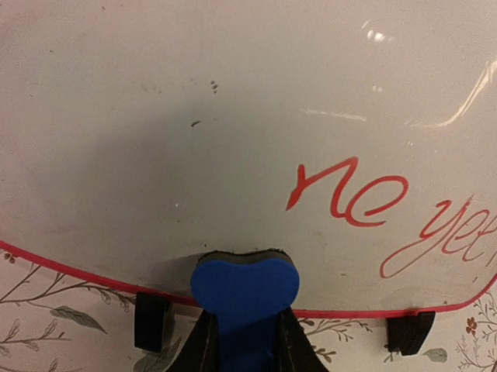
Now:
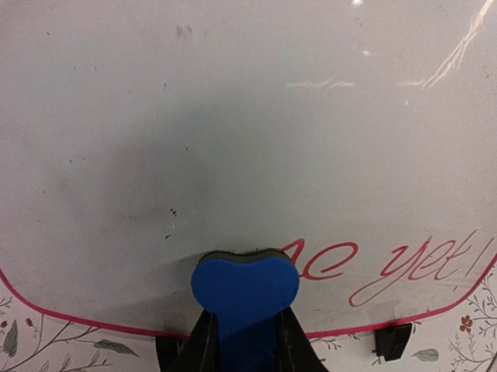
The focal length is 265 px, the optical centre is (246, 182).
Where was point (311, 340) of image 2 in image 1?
[319, 329]
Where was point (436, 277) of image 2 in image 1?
[464, 258]
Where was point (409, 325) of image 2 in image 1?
[432, 312]
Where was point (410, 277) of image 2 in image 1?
[443, 249]
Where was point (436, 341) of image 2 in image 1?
[445, 340]
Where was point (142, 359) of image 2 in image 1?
[109, 336]
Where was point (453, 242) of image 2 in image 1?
[487, 213]
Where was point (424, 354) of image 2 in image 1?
[434, 354]
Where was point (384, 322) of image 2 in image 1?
[403, 310]
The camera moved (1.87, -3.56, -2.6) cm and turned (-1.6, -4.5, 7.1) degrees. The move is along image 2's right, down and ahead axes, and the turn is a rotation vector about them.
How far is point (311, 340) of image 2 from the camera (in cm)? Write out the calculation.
In image 1: (319, 329)
Lens distortion: too large to triangulate
Depth ≈ 16.0 cm
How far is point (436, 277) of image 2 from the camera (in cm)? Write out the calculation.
In image 1: (464, 258)
Lens distortion: too large to triangulate
Depth ≈ 12.7 cm
